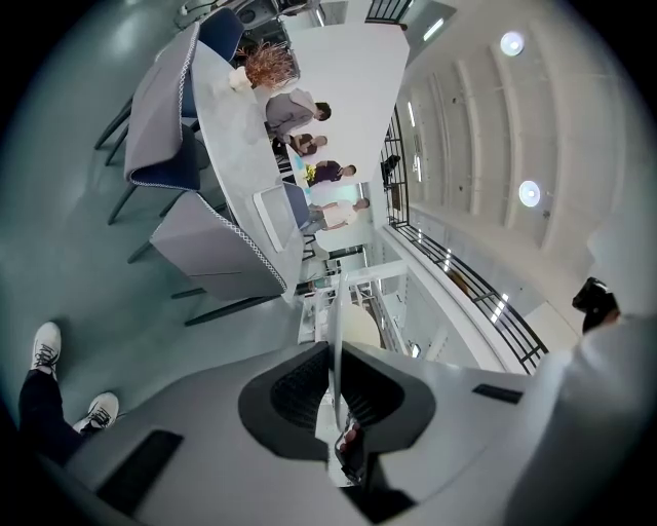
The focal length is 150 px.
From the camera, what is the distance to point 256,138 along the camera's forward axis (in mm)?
612

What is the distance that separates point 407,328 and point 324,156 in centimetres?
474.0

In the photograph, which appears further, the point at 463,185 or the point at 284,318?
the point at 463,185

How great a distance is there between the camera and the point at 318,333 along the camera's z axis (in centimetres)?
254.6

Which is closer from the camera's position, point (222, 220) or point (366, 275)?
point (222, 220)

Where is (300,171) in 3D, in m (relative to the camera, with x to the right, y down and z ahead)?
(-0.358, -1.129, 1.691)

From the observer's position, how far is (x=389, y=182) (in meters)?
4.54

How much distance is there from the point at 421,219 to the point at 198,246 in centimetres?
775.0

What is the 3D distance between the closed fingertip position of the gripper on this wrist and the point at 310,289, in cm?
283.2

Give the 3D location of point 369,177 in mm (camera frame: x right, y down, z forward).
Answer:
(872, -1959, 3160)

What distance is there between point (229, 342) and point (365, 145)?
3.92 metres

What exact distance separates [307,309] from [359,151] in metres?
3.56

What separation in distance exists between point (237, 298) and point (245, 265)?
0.28 meters

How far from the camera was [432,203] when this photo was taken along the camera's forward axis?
603.3cm

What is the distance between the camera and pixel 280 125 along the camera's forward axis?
123.3cm

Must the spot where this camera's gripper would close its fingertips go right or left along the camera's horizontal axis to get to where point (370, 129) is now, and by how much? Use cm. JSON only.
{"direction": "right", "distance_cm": 81.7}

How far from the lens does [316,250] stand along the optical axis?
2.37 m

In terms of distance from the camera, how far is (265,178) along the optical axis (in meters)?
0.67

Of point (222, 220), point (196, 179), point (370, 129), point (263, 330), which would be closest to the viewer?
point (222, 220)

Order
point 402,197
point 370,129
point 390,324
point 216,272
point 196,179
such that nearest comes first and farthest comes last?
point 216,272
point 196,179
point 390,324
point 370,129
point 402,197

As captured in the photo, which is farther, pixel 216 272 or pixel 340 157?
pixel 340 157

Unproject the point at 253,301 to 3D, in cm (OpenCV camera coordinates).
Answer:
(-36.6, 17.5, 68.5)

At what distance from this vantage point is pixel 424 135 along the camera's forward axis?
4.85m

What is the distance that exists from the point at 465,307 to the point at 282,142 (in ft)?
10.35

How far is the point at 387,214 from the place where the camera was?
4819 mm

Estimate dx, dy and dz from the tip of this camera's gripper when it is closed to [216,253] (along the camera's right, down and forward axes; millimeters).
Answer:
(-293, -82, 228)

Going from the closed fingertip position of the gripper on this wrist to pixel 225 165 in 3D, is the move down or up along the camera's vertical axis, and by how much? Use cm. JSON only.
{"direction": "up", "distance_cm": 35.3}
